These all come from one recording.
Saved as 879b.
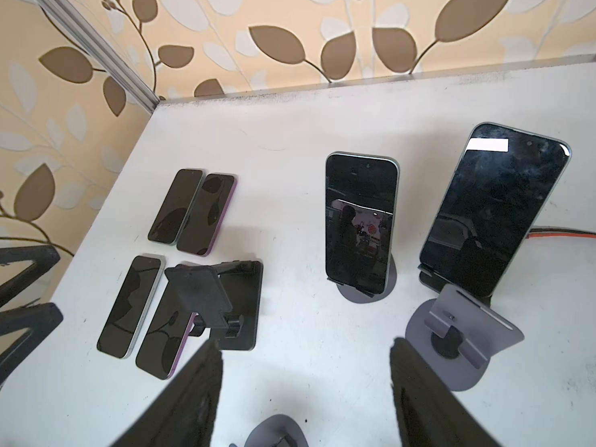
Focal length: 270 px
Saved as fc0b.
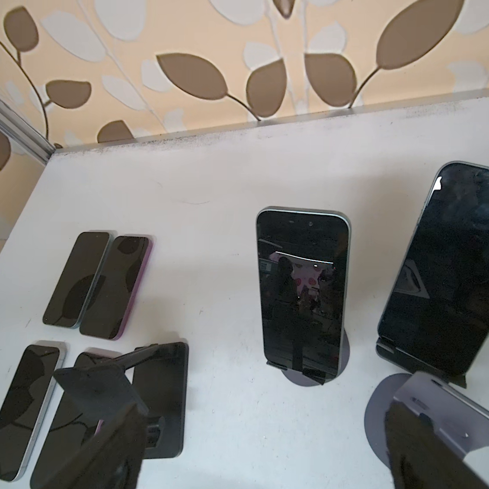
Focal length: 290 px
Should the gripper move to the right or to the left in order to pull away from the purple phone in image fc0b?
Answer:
right
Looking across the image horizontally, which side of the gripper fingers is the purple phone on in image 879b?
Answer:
left
